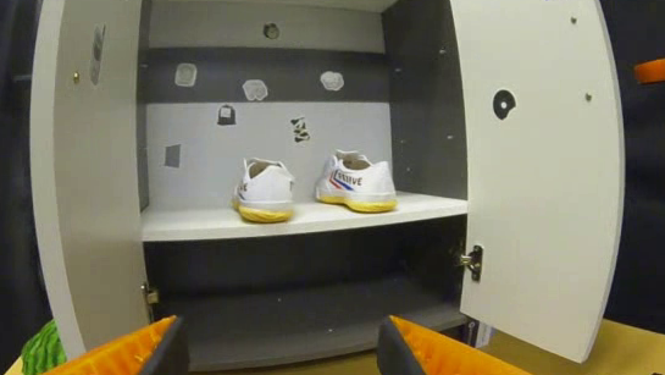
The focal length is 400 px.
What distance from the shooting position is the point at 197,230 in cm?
42.0

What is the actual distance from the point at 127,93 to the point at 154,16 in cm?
38.9

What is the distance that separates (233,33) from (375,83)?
1.003ft

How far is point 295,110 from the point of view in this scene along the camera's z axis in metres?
0.73

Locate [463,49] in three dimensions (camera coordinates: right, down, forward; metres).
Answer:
(0.194, -0.219, 0.508)

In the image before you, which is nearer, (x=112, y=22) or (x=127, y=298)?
(x=112, y=22)

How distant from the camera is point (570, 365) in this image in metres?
0.52

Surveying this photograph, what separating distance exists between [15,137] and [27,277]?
0.42m

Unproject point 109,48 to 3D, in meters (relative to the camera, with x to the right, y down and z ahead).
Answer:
(-0.180, -0.127, 0.260)

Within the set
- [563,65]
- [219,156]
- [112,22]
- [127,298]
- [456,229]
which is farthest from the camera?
[219,156]

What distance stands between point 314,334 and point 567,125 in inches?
17.03

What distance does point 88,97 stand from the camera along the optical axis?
0.711 feet

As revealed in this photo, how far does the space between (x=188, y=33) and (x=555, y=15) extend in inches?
24.22

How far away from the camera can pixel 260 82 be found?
0.70 metres

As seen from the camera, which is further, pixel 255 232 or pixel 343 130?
pixel 343 130

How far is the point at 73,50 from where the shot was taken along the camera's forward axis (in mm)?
179

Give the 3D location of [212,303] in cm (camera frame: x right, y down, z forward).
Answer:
(-19.4, 22.5, 60.6)

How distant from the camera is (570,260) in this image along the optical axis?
0.36 meters

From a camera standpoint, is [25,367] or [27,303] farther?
[27,303]

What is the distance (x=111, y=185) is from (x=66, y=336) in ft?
0.51

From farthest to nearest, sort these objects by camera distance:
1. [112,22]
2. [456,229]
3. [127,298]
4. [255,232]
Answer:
1. [456,229]
2. [255,232]
3. [127,298]
4. [112,22]

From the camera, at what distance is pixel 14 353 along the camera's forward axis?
2.055 feet

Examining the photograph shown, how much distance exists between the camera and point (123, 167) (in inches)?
13.09
